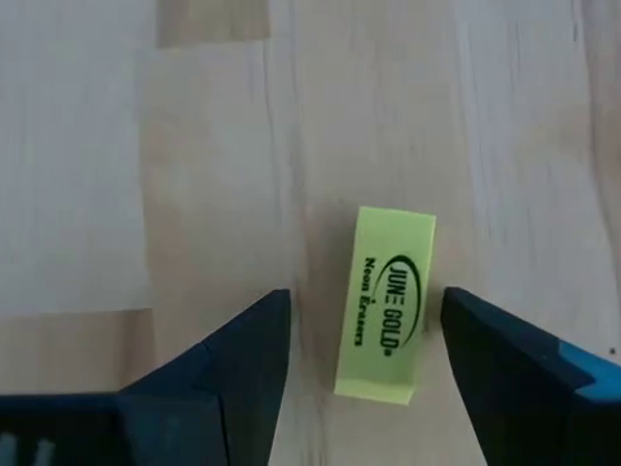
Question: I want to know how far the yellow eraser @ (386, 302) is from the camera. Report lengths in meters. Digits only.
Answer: 0.098

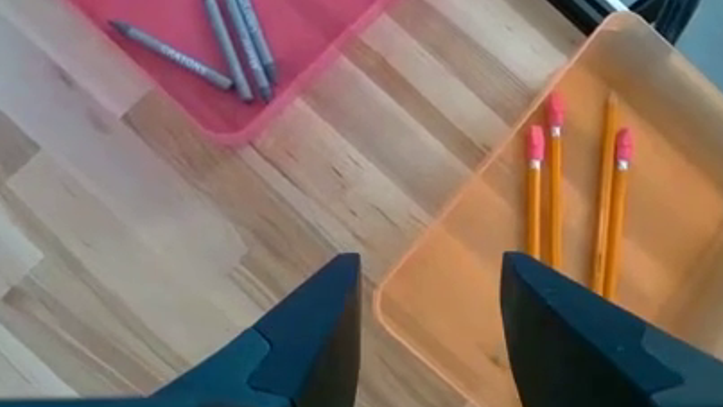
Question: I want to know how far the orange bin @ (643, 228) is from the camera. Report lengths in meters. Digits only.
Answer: 0.413

